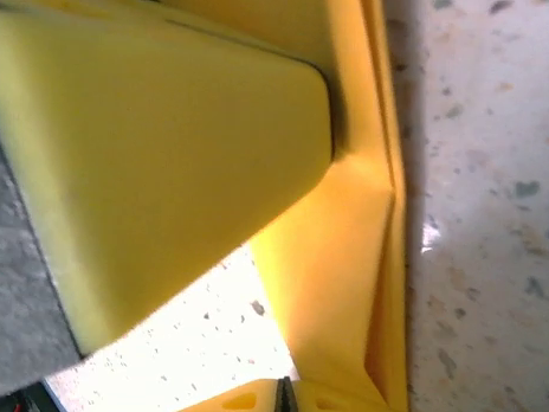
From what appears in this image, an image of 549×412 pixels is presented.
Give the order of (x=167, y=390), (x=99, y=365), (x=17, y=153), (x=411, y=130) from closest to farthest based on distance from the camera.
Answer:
(x=17, y=153) → (x=411, y=130) → (x=167, y=390) → (x=99, y=365)

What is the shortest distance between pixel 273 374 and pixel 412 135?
6.3cm

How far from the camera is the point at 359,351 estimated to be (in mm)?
73

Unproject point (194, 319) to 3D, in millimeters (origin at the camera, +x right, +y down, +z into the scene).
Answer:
(-21, 29, 120)

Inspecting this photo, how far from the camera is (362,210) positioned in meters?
0.07

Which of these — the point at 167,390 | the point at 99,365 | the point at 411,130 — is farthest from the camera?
the point at 99,365

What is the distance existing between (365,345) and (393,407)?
0.01 meters

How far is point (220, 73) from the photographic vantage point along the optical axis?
4.7cm

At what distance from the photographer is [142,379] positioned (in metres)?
0.17

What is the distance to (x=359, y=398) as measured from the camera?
0.251 ft

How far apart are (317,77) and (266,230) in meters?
0.03

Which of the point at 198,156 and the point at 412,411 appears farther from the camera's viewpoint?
the point at 412,411

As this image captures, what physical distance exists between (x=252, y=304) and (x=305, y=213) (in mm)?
32

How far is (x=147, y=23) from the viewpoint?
0.05 meters

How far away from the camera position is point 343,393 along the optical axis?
0.259 ft

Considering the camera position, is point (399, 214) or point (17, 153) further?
point (399, 214)

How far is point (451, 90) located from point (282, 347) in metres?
0.06

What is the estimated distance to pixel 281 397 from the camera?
80 mm

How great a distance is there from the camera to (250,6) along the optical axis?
0.230 ft

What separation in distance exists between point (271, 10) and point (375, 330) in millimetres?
50

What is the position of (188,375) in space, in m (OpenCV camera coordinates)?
(-0.025, 0.050, 0.133)

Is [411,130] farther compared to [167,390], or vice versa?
[167,390]

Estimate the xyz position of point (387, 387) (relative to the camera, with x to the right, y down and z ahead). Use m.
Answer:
(0.018, 0.029, 0.072)
